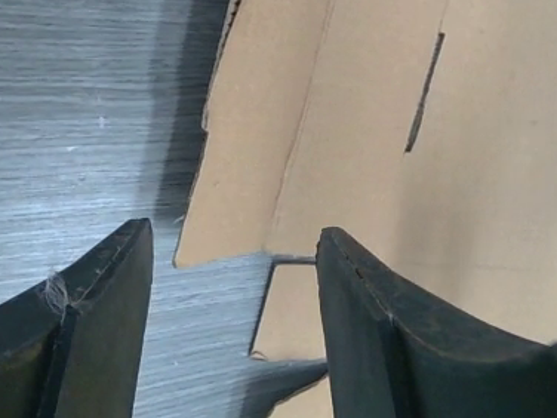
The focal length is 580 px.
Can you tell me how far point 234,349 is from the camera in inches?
11.50

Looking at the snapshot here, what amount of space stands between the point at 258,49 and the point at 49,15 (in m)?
0.083

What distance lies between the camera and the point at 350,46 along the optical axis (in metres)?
0.259

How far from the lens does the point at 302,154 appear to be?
0.882 feet

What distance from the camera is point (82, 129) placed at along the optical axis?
221 millimetres

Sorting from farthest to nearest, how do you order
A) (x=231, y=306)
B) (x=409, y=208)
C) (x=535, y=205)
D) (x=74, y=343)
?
(x=535, y=205) → (x=409, y=208) → (x=231, y=306) → (x=74, y=343)

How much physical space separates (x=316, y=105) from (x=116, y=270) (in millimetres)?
171

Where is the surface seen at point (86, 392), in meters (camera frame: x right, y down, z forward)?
(-0.029, 0.028, 0.088)

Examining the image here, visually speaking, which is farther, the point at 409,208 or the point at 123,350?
the point at 409,208

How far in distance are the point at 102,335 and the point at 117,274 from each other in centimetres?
1.4

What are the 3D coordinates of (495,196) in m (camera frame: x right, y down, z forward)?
(0.121, -0.008, 0.333)

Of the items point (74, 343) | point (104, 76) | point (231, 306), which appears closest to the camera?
point (74, 343)

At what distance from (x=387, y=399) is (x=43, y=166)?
17.9cm

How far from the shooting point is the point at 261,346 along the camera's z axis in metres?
0.299

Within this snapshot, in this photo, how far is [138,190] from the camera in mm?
241

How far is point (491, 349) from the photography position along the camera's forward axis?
0.236 ft

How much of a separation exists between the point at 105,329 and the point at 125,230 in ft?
0.127

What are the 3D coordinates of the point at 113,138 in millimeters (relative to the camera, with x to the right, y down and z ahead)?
(-66, -28, 228)

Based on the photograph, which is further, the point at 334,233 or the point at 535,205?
the point at 535,205

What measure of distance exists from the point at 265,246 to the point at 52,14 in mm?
140

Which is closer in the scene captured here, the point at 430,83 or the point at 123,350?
the point at 123,350

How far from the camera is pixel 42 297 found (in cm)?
9.3

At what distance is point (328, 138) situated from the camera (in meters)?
0.271
